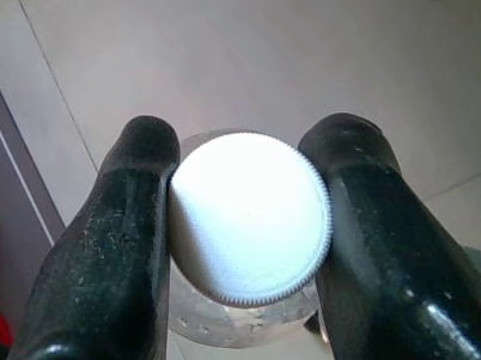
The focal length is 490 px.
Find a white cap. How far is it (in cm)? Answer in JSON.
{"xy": [249, 213], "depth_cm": 7.5}
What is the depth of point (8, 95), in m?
0.710
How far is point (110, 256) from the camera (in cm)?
5.8
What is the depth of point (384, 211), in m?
0.065
